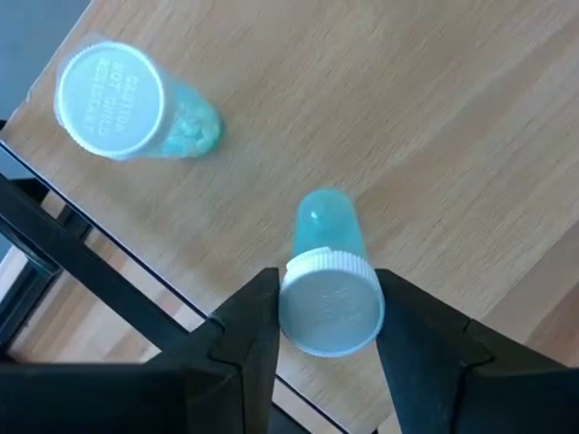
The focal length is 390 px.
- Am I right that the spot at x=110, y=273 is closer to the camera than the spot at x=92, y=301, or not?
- Yes
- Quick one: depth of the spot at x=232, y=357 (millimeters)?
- 60 millimeters
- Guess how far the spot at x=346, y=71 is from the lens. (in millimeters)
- 143 millimeters
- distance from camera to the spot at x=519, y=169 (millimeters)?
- 138 millimeters
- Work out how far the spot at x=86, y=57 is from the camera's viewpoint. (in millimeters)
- 88 millimeters
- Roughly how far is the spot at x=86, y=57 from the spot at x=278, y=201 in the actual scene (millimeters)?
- 82 millimeters
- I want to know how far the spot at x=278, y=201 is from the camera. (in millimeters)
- 152 millimeters
